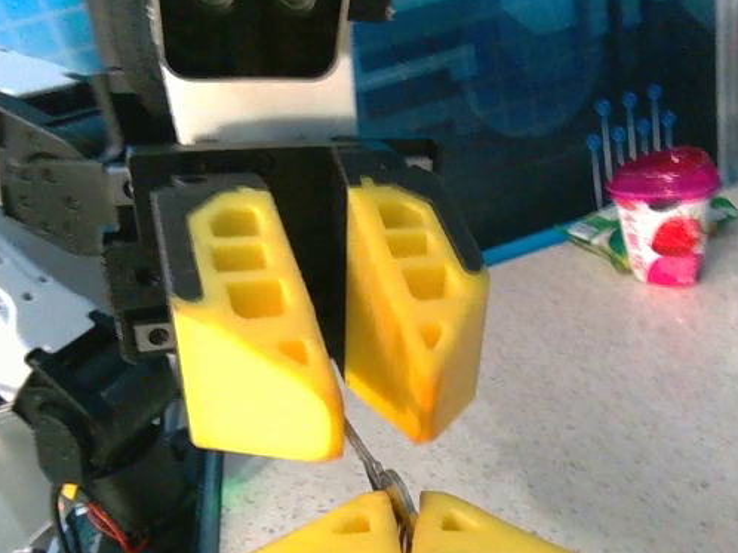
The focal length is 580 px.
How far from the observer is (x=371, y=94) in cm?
67.6

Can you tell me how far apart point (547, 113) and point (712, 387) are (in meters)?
0.430

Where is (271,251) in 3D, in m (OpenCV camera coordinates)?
(-0.020, -0.005, 0.124)

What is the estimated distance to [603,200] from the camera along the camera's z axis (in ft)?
2.548

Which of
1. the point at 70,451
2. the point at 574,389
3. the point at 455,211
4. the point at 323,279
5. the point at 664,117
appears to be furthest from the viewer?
the point at 664,117

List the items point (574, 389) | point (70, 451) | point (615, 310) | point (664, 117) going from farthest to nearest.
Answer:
point (664, 117)
point (615, 310)
point (574, 389)
point (70, 451)

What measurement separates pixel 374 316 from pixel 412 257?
0.053ft

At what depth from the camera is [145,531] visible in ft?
1.286

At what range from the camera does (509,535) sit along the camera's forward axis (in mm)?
73

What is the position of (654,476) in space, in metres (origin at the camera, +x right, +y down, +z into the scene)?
(0.175, 0.123, 0.339)

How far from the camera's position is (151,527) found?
1.289 ft

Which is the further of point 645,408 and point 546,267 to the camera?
point 546,267

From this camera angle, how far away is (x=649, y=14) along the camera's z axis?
705mm

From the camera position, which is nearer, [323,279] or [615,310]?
[323,279]

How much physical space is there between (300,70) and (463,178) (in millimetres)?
596

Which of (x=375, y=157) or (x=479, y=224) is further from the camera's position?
(x=479, y=224)

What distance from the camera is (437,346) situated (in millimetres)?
110

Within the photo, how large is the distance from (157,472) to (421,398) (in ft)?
1.115

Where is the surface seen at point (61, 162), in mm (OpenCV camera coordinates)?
(-124, -46, 244)

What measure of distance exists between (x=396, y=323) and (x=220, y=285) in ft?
0.116

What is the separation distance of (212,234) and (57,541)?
42.6cm

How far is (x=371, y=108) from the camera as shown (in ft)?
2.236

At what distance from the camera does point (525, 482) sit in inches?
14.35
